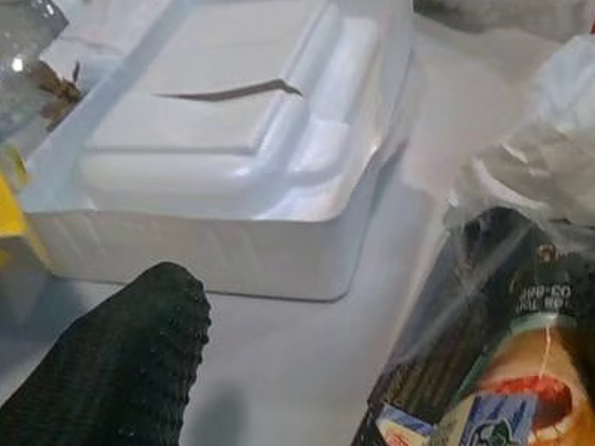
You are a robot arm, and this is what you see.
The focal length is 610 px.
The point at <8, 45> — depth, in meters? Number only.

0.239

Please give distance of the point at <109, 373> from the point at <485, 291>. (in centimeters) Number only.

8.5

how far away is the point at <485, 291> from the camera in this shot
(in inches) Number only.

5.0

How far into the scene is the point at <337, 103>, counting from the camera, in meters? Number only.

0.185

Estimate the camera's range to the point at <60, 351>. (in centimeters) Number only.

7.5

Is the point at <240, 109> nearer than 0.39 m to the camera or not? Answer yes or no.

Yes.

